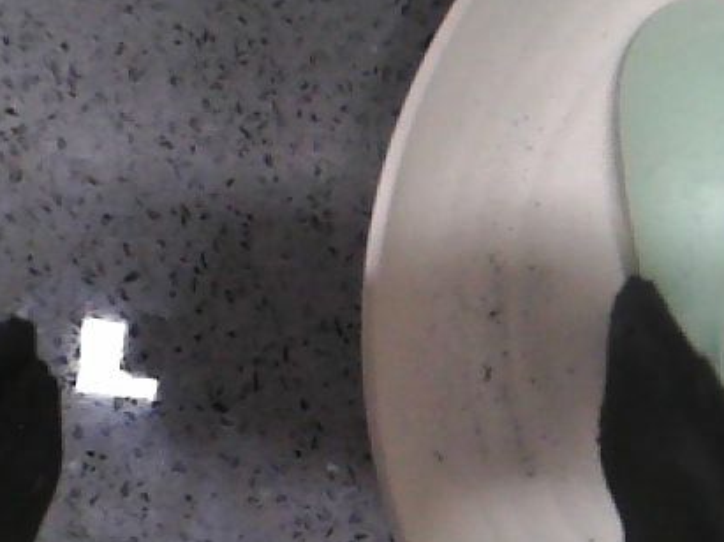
I'd like the distance from the camera to the spot at (562, 226). Answer in a sentence. -> It's roughly 18 centimetres from the lens.
I'd like the distance from the camera to the spot at (73, 498). Answer in a sentence. -> It's roughly 18 centimetres from the lens.
I'd like the distance from the camera to the spot at (273, 20). Answer in a sentence. -> It's roughly 18 centimetres from the lens.
I'd like the distance from the camera to the spot at (249, 153). Answer in a sentence. -> It's roughly 18 centimetres from the lens.
I'd like the distance from the camera to the spot at (7, 83). Answer in a sentence. -> It's roughly 18 centimetres from the lens.
I'd like the distance from the camera to the spot at (154, 76). Answer in a sentence. -> It's roughly 18 centimetres from the lens.
What's the distance from my viewpoint to the spot at (36, 410)? Tell me briefly. -> 10 centimetres from the camera.
what is distance between the spot at (7, 83) and the spot at (249, 153)
Tell me briefly. -> Just about 5 centimetres.
